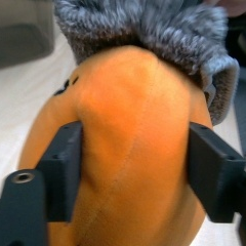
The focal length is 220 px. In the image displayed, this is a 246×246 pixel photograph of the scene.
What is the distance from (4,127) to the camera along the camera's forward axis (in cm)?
23.3

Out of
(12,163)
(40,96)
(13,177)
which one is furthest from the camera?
(40,96)

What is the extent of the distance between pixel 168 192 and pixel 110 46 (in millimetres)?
80

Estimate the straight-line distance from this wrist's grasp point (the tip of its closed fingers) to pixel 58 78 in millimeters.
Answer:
214

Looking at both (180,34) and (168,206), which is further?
(180,34)

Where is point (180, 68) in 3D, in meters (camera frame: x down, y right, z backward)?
(-0.028, 0.029, -0.114)

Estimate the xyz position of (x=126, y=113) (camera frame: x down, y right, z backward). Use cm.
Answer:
(-0.4, 0.1, -8.5)

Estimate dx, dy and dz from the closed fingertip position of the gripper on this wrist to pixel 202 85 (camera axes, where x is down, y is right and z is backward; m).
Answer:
(-0.027, 0.038, -0.006)

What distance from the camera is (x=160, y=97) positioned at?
3.95 inches

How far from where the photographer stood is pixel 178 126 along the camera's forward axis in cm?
8.7

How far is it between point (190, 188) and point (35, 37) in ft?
0.95

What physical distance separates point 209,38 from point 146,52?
3.0cm

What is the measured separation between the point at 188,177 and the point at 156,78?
0.148 ft

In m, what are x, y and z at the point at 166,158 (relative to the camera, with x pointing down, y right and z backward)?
(0.013, 0.016, -0.084)

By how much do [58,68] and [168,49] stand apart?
0.23 meters

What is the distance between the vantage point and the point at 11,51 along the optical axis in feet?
0.95

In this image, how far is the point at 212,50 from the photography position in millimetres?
105

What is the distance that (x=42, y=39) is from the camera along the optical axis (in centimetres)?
30.6

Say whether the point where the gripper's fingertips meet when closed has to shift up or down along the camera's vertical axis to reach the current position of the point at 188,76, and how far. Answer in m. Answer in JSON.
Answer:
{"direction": "up", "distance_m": 0.031}

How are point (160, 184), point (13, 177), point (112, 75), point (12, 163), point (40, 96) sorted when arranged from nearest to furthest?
point (13, 177), point (160, 184), point (112, 75), point (12, 163), point (40, 96)

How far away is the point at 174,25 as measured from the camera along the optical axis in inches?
4.27

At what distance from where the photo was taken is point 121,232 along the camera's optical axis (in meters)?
0.08

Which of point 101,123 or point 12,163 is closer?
point 101,123

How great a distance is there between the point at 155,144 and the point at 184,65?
0.165 feet

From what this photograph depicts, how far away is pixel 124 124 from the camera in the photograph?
0.08 meters

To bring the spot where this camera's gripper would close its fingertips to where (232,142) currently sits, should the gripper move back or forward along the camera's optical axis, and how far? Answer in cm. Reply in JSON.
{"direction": "forward", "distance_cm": 13.2}

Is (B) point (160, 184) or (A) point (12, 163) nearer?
(B) point (160, 184)
